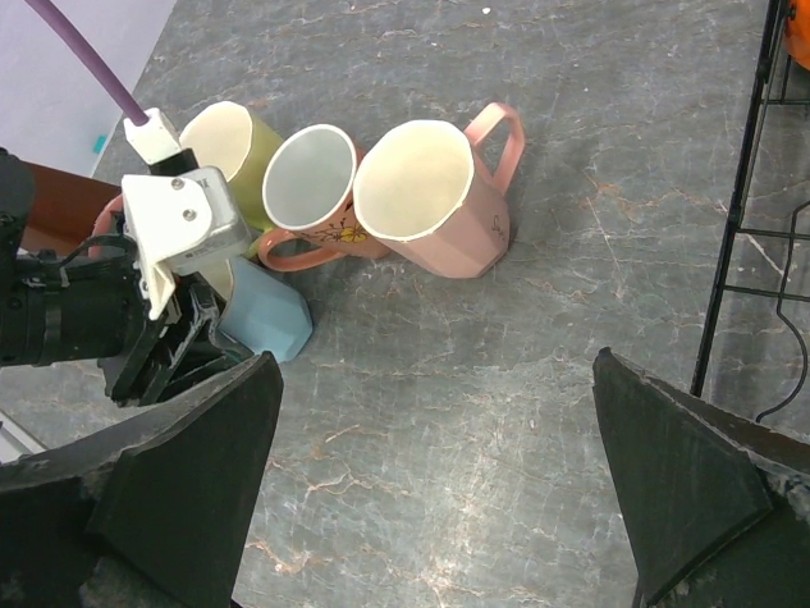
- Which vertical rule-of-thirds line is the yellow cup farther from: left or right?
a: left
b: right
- b
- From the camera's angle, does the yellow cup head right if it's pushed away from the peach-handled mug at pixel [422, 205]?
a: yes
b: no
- b
